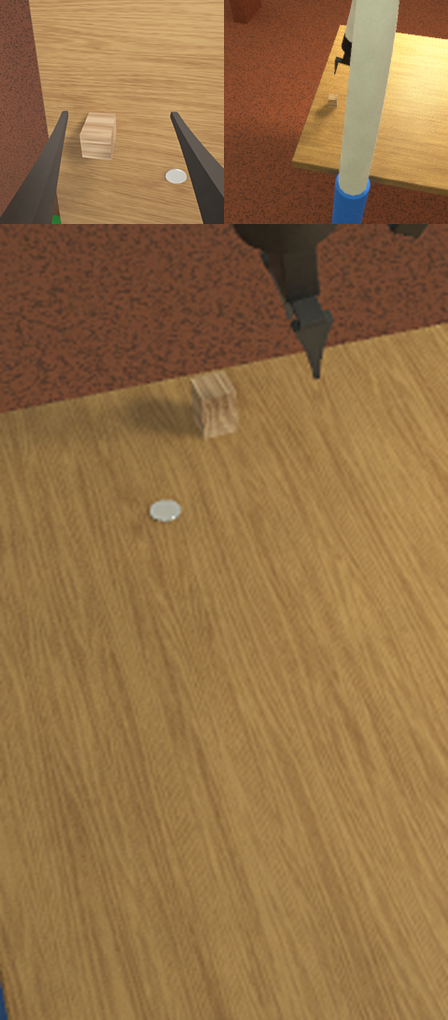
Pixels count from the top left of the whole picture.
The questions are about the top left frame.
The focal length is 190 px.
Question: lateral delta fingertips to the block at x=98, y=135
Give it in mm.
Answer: left 12 millimetres

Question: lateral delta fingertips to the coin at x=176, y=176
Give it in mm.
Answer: right 78 millimetres

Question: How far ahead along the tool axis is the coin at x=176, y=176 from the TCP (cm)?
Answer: 4.0 centimetres

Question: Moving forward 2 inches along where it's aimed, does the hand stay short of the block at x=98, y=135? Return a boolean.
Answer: false

